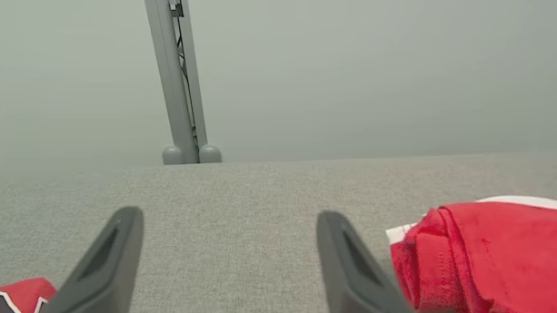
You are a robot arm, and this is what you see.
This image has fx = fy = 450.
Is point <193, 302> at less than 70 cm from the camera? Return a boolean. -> True
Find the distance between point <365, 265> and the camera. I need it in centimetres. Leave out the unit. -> 8.9
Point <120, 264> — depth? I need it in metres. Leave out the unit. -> 0.083
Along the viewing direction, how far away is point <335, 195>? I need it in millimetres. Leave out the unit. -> 419
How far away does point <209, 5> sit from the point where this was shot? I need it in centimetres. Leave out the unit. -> 68.4
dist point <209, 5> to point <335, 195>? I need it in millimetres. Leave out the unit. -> 407
